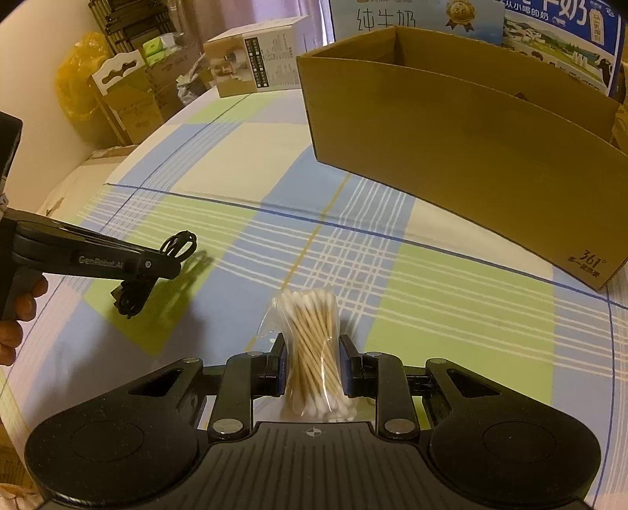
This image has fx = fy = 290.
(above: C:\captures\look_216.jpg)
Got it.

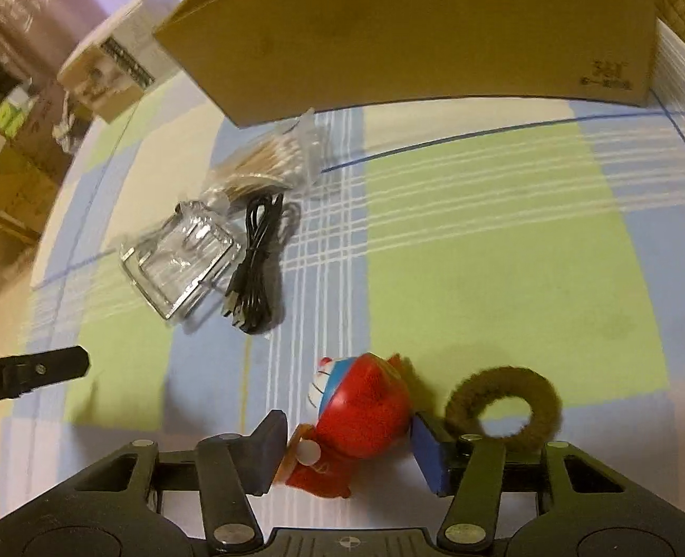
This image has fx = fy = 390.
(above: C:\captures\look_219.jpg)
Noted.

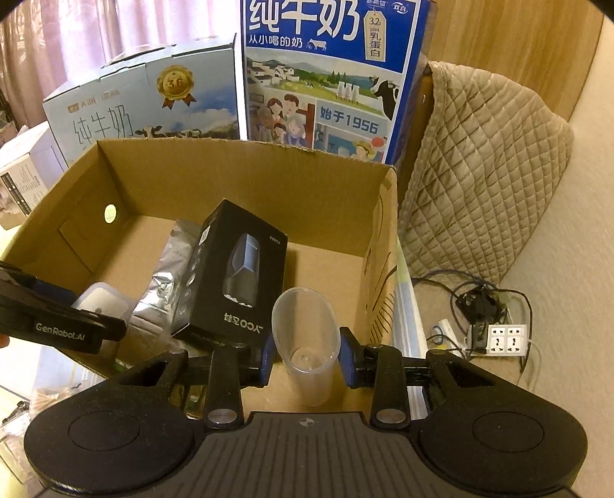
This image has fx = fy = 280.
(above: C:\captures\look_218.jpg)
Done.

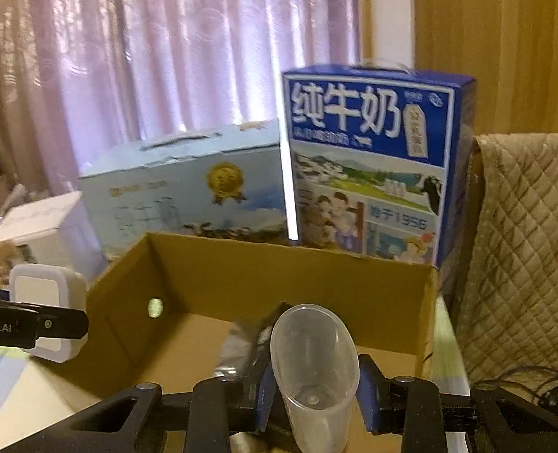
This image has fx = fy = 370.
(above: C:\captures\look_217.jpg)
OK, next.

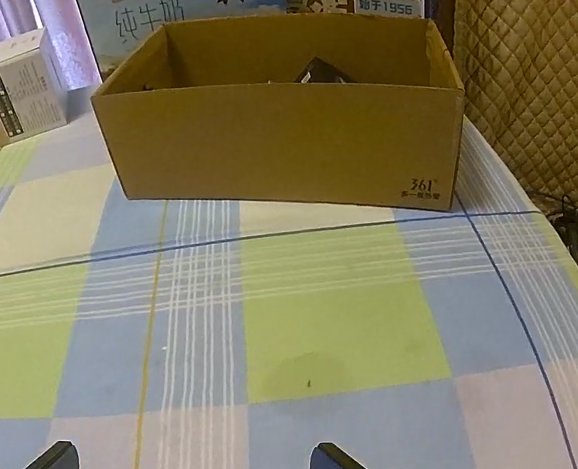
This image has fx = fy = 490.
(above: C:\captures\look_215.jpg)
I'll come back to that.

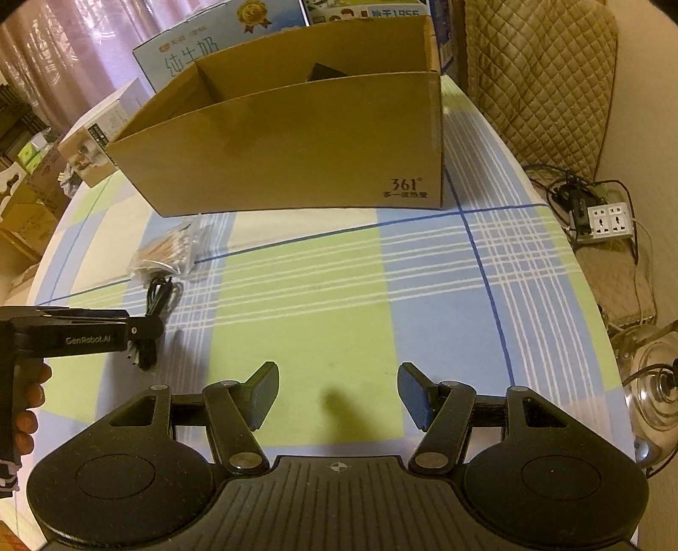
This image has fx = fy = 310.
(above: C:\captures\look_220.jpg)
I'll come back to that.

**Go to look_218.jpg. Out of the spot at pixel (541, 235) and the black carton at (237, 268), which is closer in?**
the black carton at (237, 268)

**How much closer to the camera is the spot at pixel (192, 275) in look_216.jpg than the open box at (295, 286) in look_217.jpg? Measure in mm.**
138mm

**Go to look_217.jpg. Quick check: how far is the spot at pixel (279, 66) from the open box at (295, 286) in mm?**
around 1080mm

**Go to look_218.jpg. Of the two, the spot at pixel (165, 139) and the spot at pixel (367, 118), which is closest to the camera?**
the spot at pixel (165, 139)

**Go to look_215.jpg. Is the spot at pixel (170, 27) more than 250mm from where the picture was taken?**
yes

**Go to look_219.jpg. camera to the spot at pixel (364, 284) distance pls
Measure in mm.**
around 220mm

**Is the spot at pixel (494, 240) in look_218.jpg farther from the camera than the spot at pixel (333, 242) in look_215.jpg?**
yes

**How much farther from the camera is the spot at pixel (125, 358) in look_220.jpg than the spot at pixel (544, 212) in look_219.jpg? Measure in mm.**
67mm

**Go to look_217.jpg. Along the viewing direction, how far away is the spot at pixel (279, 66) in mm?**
around 1259mm

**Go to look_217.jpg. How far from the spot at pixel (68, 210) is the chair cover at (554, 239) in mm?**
around 781mm

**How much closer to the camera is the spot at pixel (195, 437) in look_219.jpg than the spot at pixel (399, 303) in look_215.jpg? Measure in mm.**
176mm

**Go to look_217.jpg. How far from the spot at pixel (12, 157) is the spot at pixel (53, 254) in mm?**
around 1459mm

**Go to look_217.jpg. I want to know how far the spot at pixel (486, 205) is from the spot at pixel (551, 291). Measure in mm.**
around 241mm

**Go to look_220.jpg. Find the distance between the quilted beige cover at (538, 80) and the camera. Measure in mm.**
around 445mm

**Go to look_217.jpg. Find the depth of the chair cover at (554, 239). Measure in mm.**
around 479mm

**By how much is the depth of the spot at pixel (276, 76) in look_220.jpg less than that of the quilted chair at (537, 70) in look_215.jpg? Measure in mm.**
434mm

